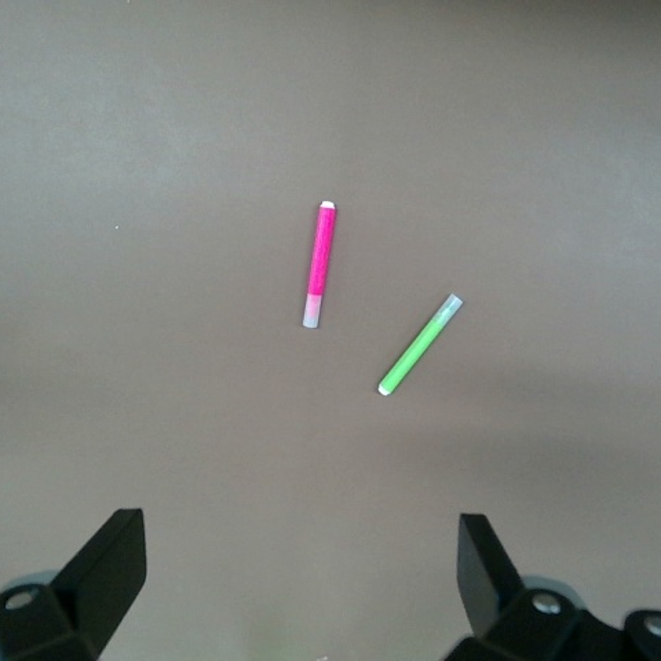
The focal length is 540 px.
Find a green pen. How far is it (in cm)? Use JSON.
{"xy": [438, 322], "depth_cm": 57.0}
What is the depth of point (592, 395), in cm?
59.4
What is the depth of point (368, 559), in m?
0.63
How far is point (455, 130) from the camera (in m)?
0.54
